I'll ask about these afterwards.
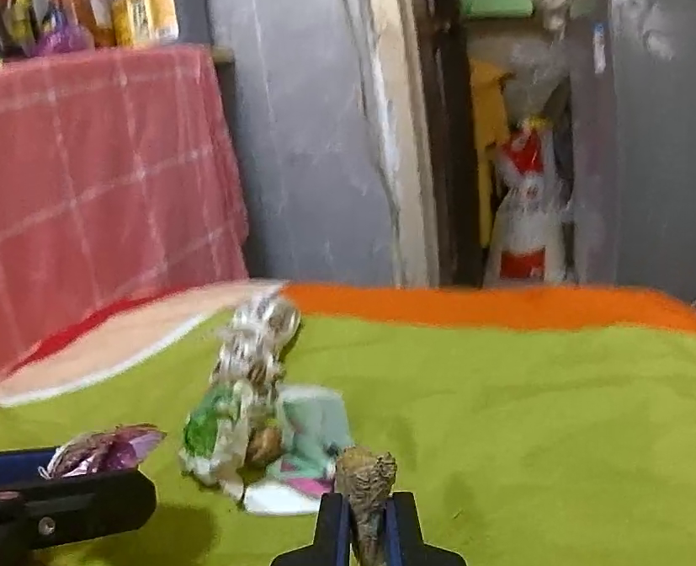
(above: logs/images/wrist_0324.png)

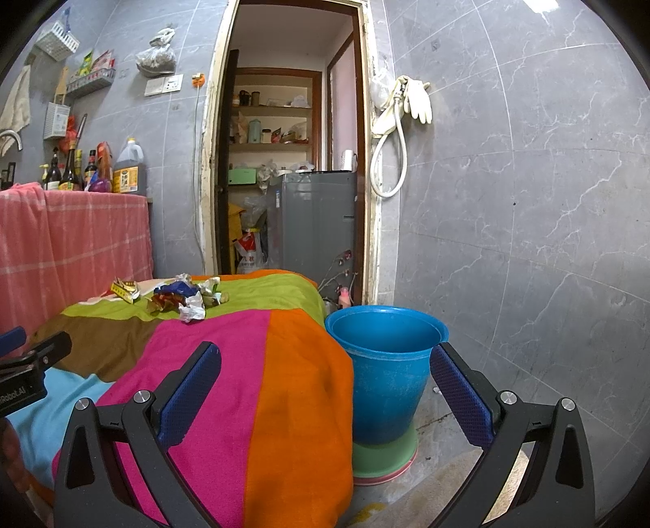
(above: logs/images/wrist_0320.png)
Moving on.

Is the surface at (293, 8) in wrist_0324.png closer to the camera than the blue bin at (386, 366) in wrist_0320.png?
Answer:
no
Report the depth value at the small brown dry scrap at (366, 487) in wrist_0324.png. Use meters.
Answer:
about 0.111 m
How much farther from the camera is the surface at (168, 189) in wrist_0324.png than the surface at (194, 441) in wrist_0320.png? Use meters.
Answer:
0.429 m
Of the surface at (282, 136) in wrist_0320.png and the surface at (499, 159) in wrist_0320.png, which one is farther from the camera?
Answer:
the surface at (282, 136) in wrist_0320.png
